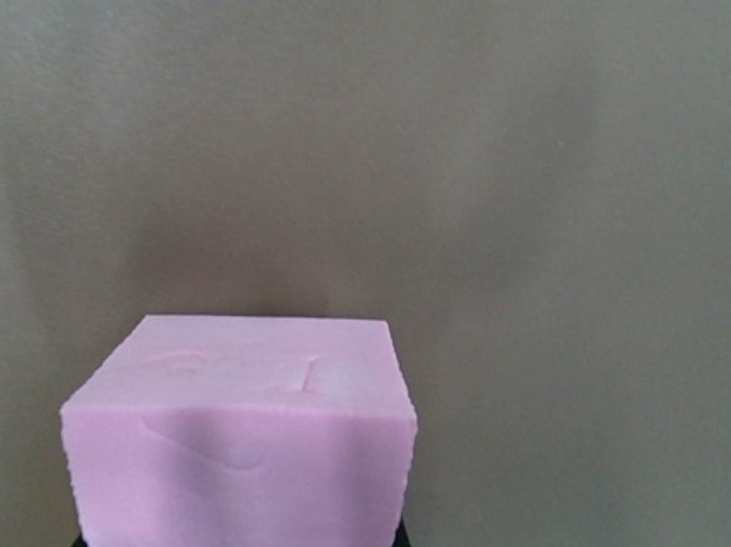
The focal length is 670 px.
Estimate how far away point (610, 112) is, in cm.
16.9
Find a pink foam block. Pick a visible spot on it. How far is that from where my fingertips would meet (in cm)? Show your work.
Where the fingertips would meet: pixel (250, 518), depth ≈ 16.4 cm
Pink foam block: pixel (242, 445), depth ≈ 11.1 cm
Ahead = object depth − fingertip depth = 11.1 − 16.4 = -5.3 cm
Right of the fingertips ≈ 0.2 cm
Down from the fingertips ≈ -3.1 cm
Straight-line distance = √(ahead² + right² + down²) = √((-5.3)² + 0.2² + (-3.1)²) = 6.1 cm
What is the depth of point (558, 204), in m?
0.174
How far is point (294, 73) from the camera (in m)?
0.160
